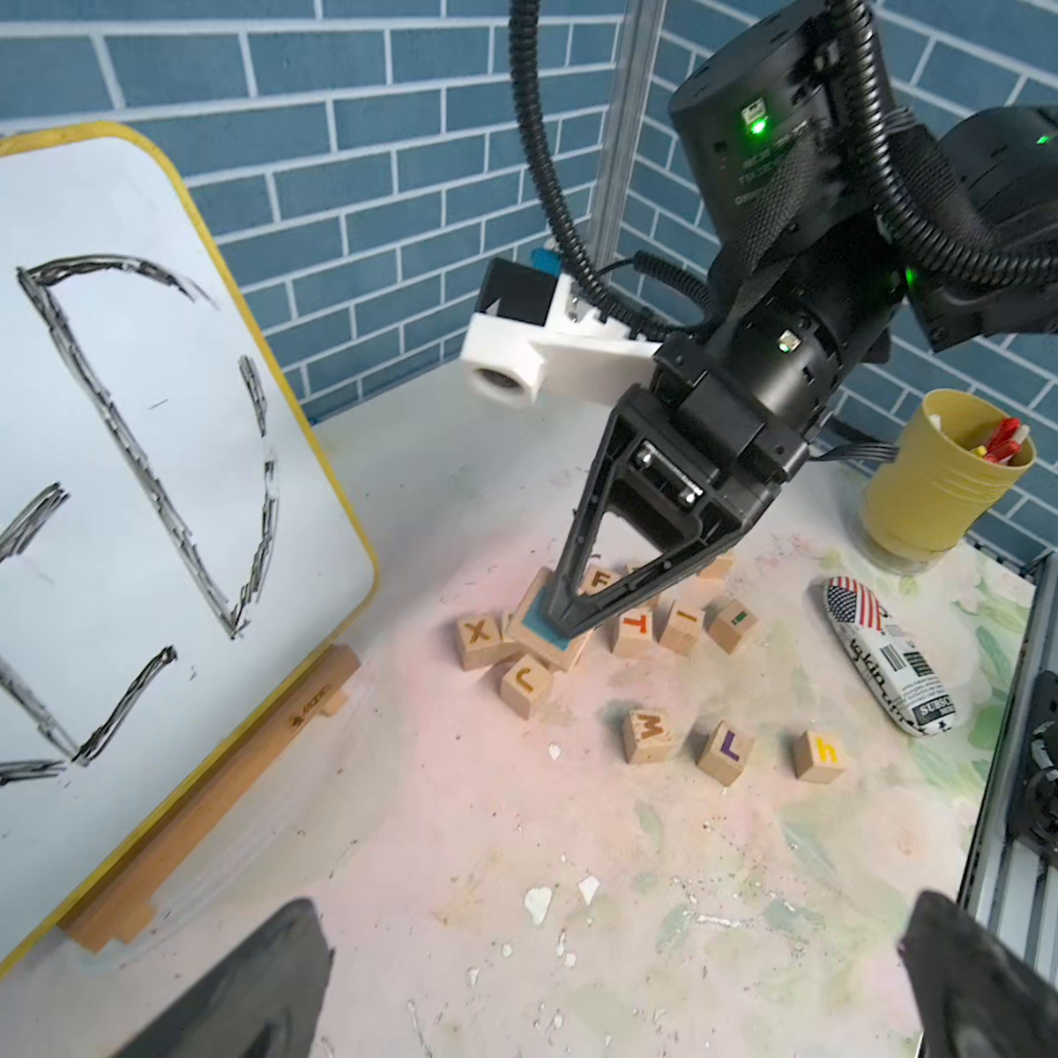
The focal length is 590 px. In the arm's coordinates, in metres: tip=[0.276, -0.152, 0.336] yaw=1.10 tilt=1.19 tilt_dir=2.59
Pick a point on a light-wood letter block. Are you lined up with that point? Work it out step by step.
Light-wood letter block: at (544, 634)
Spot straight below the gripper: (498, 1053)
Gap right in the image ≈ -0.009 m, ignoring height (the point only appears right of the landing spot because of the viewpoint)
Gap up in the image ≈ 0.108 m
Image right, in the arm's axes = (cos(yaw), sin(yaw)) = (cos(1.10), sin(1.10)) = (0.454, 0.891)
Image up, in the arm's axes = (-sin(yaw), cos(yaw)) = (-0.891, 0.454)
Move = gap right × image right + gap up × image up = -0.009 × (0.454, 0.891) + 0.108 × (-0.891, 0.454) = (-0.100, 0.041) m
Target = tip + move = (0.276, -0.152) + (-0.100, 0.041) = (0.176, -0.111) m
Distance to move = √((-0.100)² + 0.041²) = 0.108 m
Lined up (within 0.02 m)? 0.108 ≥ 0.02, so no
